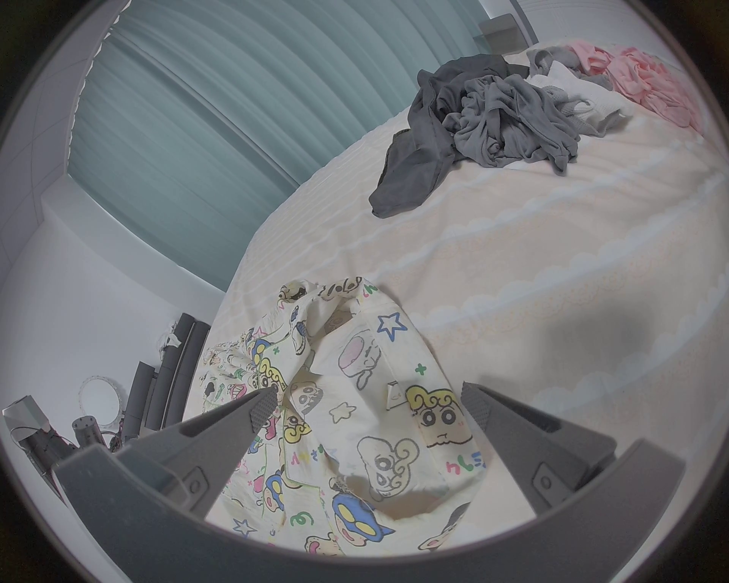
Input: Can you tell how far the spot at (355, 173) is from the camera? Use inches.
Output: Around 19.5 in.
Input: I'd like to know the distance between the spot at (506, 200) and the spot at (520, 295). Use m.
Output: Around 0.105 m.
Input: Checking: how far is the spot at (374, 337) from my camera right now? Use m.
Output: Around 0.155 m.
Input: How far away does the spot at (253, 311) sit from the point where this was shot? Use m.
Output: Around 0.420 m.
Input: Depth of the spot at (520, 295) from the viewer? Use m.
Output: Around 0.116 m.
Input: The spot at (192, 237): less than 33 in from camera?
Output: No.
